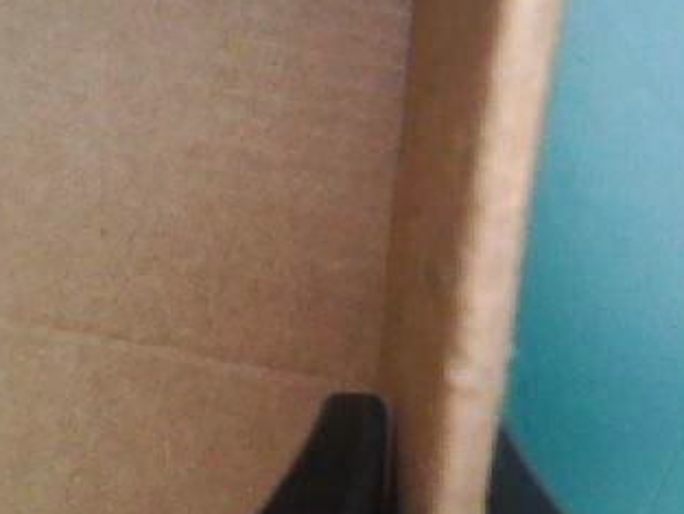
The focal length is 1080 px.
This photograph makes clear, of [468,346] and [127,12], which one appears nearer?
[468,346]

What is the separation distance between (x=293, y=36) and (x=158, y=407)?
6.5 centimetres

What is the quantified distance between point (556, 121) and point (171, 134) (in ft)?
0.21

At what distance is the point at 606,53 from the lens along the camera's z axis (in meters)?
0.17

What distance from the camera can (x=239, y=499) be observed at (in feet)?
0.60

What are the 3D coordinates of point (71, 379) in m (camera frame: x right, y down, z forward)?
(-0.044, 0.020, 0.181)

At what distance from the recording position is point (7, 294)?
0.18m

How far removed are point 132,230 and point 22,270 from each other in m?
0.02

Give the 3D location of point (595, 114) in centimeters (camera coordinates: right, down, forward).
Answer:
(4.2, -2.3, 17.6)

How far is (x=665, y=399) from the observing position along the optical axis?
0.583 feet

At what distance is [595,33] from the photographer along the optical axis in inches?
6.87

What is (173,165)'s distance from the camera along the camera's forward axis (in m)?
0.17

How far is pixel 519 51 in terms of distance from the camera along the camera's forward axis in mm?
75

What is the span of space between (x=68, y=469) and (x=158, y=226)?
44 mm

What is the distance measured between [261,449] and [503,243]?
11.0 cm

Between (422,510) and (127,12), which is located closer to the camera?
(422,510)

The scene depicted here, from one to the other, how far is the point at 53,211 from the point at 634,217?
94 mm

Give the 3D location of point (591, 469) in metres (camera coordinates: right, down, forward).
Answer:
(0.041, 0.035, 0.180)

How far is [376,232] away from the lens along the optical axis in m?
0.17

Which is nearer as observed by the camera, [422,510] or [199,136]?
[422,510]

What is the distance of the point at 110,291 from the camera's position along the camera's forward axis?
0.18m
